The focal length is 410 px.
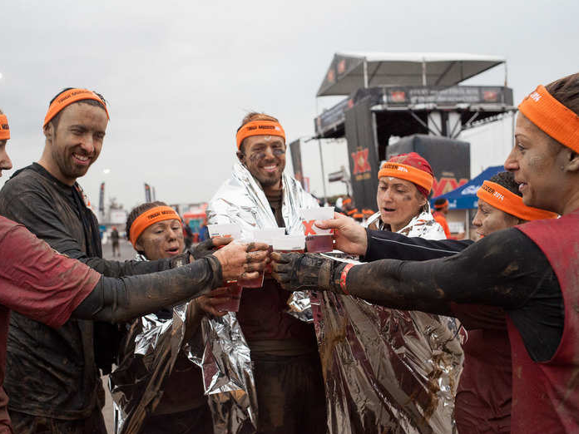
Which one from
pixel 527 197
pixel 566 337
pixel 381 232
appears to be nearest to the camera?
pixel 566 337

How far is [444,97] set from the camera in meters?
22.7

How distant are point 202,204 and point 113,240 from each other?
18.3 meters

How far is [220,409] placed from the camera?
7.66ft

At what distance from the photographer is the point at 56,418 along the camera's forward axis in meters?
1.93

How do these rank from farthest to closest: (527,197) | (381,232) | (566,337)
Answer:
(381,232), (527,197), (566,337)

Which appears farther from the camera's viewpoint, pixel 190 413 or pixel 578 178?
pixel 190 413

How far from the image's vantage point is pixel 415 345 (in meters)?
2.27

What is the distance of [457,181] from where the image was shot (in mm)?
17923

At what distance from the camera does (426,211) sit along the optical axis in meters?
2.85

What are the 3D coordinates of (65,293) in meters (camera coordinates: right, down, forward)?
(-0.81, 0.27, 1.46)

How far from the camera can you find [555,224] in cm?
115

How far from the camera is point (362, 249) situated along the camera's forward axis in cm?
221

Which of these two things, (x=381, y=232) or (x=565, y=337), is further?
(x=381, y=232)

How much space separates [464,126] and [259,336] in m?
29.1

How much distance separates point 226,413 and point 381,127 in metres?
27.3

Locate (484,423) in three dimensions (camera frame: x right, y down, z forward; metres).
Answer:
(0.82, 0.87, 1.71)

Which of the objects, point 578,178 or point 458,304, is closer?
point 578,178

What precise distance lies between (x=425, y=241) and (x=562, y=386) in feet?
3.77

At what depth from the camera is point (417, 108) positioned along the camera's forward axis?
73.6 feet

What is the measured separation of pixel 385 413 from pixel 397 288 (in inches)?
49.6

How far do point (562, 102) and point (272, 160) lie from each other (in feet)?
5.52

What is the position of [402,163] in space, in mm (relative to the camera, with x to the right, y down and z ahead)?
(808, -384, 2911)
